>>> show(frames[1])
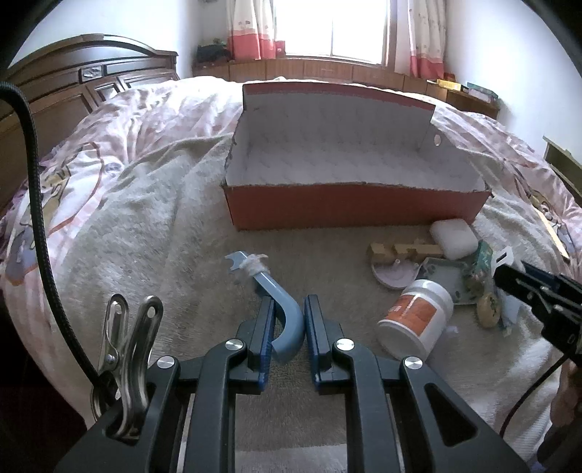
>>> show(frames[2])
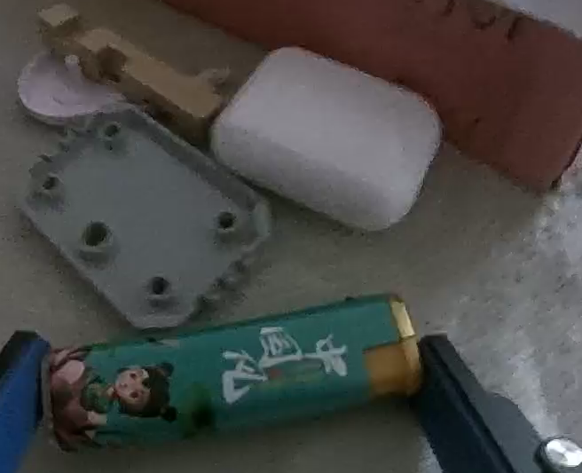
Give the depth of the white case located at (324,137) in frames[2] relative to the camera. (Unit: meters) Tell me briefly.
The white case located at (324,137) in frames[2] sits about 0.133 metres away.
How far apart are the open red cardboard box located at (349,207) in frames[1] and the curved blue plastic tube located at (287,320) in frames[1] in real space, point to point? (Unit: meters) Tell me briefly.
Just about 0.112 metres.
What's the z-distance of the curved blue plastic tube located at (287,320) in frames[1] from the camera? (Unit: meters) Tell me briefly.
The depth is 0.102 metres.
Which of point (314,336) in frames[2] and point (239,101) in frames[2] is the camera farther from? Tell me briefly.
Point (239,101) in frames[2], by depth.
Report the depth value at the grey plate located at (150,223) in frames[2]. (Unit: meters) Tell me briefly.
Approximately 0.137 metres.
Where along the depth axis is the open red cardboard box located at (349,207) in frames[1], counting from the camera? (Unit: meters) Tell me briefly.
Its depth is about 0.178 metres.
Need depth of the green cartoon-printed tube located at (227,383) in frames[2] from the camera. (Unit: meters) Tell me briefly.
0.106 metres or so.
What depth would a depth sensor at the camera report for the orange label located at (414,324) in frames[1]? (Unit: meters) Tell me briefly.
Somewhere near 0.106 metres.
